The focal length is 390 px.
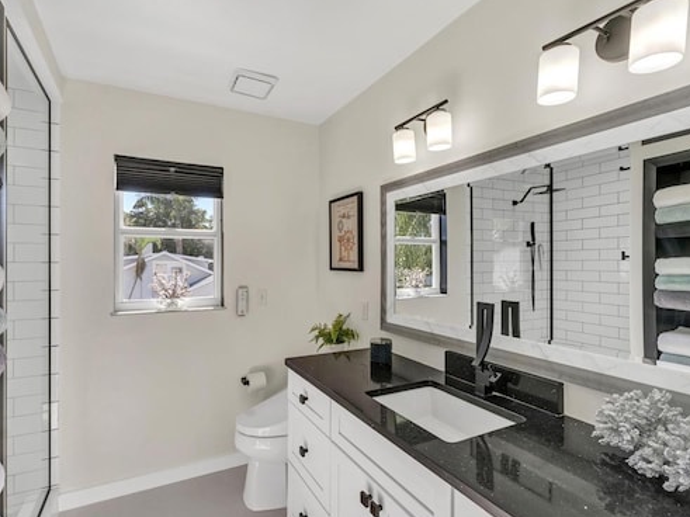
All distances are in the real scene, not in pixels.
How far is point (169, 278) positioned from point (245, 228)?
58 cm

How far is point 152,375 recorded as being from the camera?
228 centimetres

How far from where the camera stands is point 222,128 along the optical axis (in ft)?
8.18

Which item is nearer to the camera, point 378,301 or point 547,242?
point 547,242

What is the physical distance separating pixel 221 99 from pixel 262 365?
1766 mm

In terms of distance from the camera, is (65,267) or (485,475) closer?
(485,475)

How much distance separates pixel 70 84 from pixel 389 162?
1.82 m

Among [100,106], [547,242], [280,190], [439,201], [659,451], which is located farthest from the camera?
[280,190]

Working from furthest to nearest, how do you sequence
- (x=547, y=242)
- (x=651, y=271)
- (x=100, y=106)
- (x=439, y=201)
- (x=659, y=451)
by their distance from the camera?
(x=100, y=106) → (x=439, y=201) → (x=547, y=242) → (x=651, y=271) → (x=659, y=451)

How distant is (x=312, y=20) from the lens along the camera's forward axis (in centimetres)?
165

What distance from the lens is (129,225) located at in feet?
7.50

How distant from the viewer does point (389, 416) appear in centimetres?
124

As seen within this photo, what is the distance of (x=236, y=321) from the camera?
8.31 feet

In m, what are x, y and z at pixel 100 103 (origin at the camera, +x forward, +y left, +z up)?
(2.14, 1.40, 0.89)

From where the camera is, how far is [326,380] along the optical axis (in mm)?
1599

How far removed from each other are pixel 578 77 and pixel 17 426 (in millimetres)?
2535

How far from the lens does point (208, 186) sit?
244 centimetres

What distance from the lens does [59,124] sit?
6.67 ft

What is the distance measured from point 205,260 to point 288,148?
975 millimetres

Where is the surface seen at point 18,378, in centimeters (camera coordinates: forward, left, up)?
(164, 146, -54)

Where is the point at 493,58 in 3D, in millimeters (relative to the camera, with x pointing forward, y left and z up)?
(1498, -560, 760)

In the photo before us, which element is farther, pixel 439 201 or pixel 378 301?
pixel 378 301

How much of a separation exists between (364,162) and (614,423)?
1.74m
